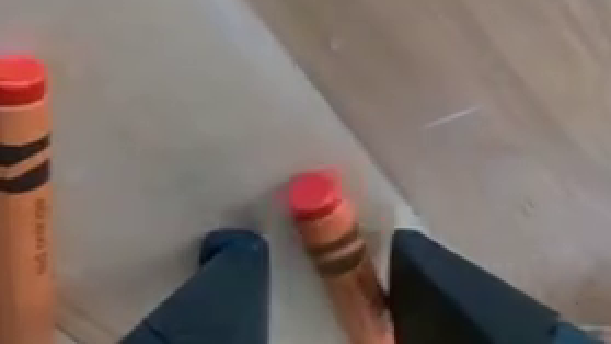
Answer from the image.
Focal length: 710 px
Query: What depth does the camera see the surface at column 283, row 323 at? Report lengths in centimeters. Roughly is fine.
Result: 11 cm.
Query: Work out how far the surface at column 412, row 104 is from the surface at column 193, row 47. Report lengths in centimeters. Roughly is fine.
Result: 3 cm.
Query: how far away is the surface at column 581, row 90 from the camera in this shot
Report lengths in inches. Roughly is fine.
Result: 4 in.
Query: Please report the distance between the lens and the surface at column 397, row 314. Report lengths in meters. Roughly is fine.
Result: 0.10 m.
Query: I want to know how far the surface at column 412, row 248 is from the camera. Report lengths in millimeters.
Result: 98 mm.
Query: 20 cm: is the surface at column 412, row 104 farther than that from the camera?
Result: No.
